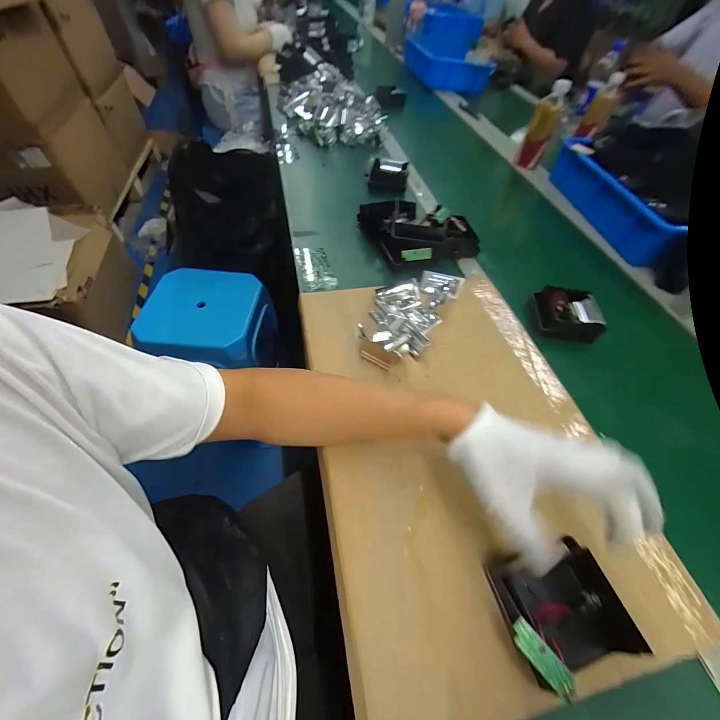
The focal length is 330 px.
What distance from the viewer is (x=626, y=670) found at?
11.03 inches

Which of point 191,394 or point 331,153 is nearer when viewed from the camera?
point 191,394

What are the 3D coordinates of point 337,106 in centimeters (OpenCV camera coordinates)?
(-6.3, -72.5, 93.6)

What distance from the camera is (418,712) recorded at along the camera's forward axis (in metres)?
0.26

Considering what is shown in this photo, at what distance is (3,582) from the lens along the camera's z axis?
15.0 cm

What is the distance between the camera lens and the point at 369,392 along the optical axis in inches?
13.43

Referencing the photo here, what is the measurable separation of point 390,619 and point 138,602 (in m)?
0.20

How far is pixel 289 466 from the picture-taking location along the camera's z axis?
2.334 feet

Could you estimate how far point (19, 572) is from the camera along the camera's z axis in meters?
0.16

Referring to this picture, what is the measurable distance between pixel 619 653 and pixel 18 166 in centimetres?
239.5

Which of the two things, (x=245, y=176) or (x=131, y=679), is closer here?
(x=131, y=679)

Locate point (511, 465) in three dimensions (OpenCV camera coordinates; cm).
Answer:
(12.6, 8.8, 27.3)

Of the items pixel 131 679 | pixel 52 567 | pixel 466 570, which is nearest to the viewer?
pixel 52 567

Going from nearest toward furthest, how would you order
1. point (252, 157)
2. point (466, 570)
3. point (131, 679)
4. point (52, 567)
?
1. point (52, 567)
2. point (131, 679)
3. point (466, 570)
4. point (252, 157)

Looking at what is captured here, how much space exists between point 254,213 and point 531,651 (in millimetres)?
1083

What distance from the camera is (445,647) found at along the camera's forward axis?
28.3 centimetres

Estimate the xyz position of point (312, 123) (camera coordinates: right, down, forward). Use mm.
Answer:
(-134, -670, 925)

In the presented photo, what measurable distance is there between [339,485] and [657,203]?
857 mm

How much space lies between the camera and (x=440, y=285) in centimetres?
55.2

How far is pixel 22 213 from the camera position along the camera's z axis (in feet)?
4.54

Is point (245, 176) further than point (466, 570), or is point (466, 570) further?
point (245, 176)

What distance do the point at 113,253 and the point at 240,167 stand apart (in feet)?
3.24
